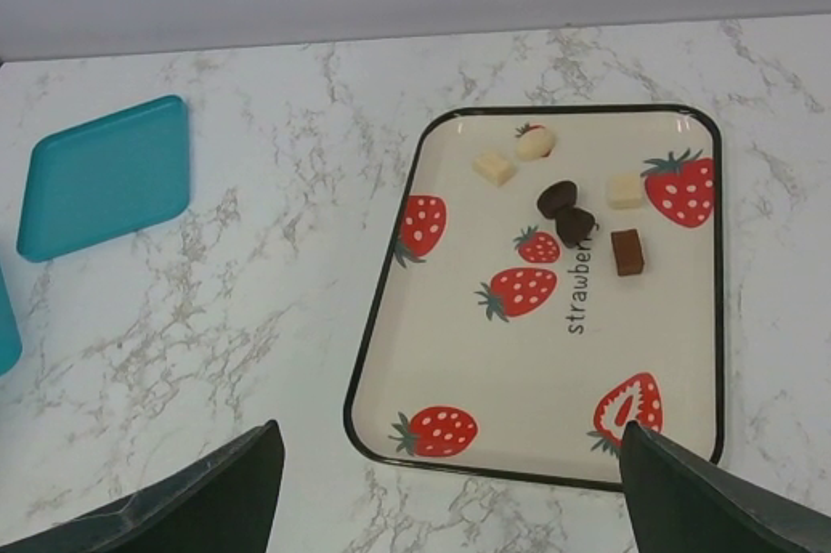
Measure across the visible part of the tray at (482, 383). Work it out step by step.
True size: about 26.8 cm
Opposite edges: (374, 297), (721, 297)
Size in pixels = 721 - 374 = 347 px
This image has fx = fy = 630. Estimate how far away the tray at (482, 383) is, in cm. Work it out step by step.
Distance from the camera = focal length * true size / size in pixels = 630 * 26.8 / 347 = 48.7 cm
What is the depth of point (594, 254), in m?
0.51
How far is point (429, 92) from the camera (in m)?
0.64
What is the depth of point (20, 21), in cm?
78.7
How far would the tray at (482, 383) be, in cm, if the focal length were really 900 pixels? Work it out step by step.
Distance from the camera = focal length * true size / size in pixels = 900 * 26.8 / 347 = 69.5 cm
